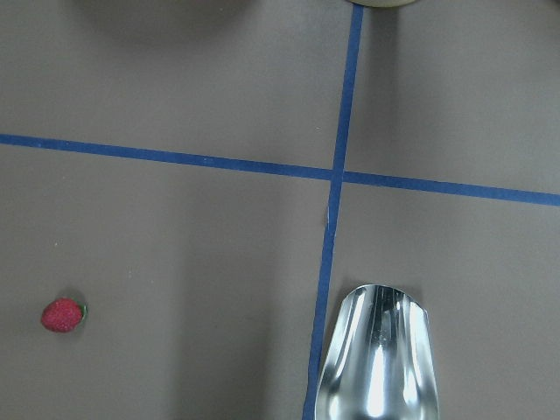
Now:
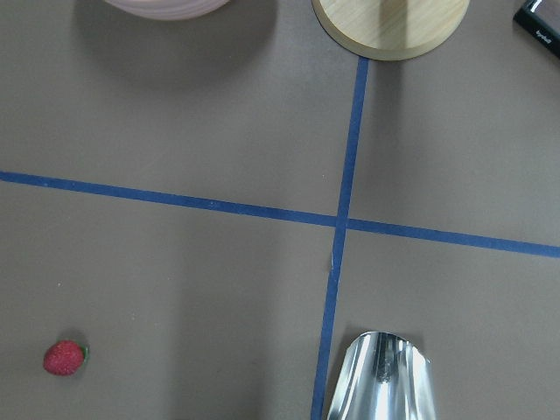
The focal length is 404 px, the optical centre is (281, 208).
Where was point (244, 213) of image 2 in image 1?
[238, 168]
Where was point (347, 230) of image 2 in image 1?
[343, 183]
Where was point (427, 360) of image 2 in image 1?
[425, 313]
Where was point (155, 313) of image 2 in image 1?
[151, 271]
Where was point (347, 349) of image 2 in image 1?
[342, 303]
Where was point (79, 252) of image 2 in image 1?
[74, 211]
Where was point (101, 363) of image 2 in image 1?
[99, 321]
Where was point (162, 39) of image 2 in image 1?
out of view
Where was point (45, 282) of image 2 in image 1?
[42, 242]
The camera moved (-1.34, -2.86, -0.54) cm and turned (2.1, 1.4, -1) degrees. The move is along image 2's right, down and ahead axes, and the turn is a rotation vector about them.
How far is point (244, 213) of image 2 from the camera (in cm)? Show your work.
Match in image 1: (238, 168)
Lens distortion: small
Without the rotation = (238, 168) rotated by (-2.1, -1.4, 1) degrees = (229, 182)
Shift in y = 182 - 213 = -31 px
Pixels from centre = 182 - 208 = -26 px
Depth = (focal length * move down - pixels from centre * move ahead) / shift = (404 * (-2.86) - (-26) * (-0.54)) / (-31) = (-1155.44 - 14.04) / (-31) = -1169.48 / (-31) = 37.7 cm
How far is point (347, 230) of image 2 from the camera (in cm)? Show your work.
Match in image 1: (343, 183)
Lens distortion: small
Without the rotation = (343, 183) rotated by (-2.1, -1.4, 1) degrees = (333, 199)
Shift in y = 199 - 230 = -31 px
Pixels from centre = 199 - 208 = -9 px
Depth = (focal length * move down - pixels from centre * move ahead) / shift = (404 * (-2.86) - (-9) * (-0.54)) / (-31) = (-1155.44 - 4.86) / (-31) = -1160.3 / (-31) = 37.4 cm
